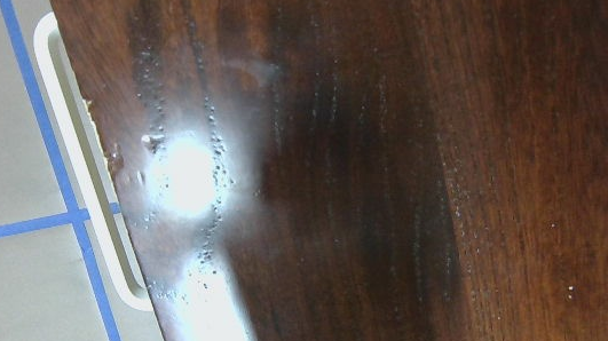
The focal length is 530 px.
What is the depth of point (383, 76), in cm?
23.0
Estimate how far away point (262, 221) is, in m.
0.243
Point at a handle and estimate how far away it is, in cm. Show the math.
Pixel: (46, 40)
Endpoints: (39, 22), (136, 308)
Apparent size = sqrt((136 - 39)^2 + (308 - 22)^2) = 302 px
Actual size ≈ 16.1 cm
Depth = focal length * actual size / apparent size = 530 * 16.1 / 302 = 28.3 cm
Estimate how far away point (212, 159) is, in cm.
23.6
